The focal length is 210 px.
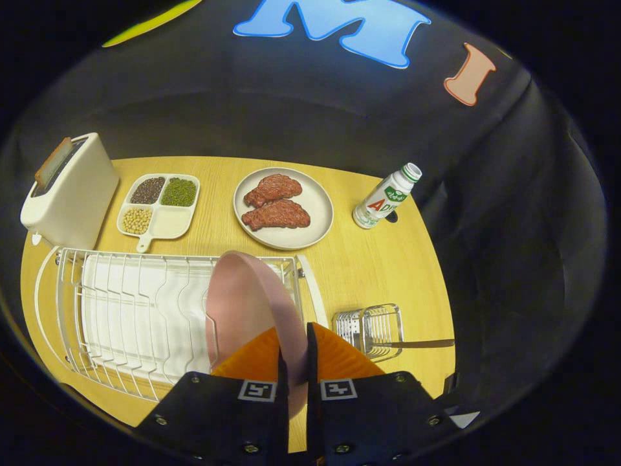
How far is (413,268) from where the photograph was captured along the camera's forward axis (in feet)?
1.527

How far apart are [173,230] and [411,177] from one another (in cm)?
42.8

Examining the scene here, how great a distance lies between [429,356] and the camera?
1.118 ft

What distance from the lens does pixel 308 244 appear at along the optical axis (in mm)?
379

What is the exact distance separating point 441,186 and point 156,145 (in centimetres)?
99.6

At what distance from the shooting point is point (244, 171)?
1.495 ft

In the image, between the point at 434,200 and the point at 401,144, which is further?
the point at 434,200

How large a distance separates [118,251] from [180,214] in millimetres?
147

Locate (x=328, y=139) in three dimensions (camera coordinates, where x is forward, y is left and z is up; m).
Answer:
(0.477, -0.046, 0.265)

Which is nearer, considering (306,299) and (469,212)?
(306,299)

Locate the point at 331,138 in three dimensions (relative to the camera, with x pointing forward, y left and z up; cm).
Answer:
(47.7, -5.4, 26.8)

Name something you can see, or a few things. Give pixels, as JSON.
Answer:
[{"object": "basket", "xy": [368, 329]}]

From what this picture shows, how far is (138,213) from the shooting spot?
0.296 metres

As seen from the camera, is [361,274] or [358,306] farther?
[361,274]

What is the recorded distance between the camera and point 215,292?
8.51 inches

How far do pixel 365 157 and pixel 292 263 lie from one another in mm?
435

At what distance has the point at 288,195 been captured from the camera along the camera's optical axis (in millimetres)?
437

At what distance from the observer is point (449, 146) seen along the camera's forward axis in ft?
1.716
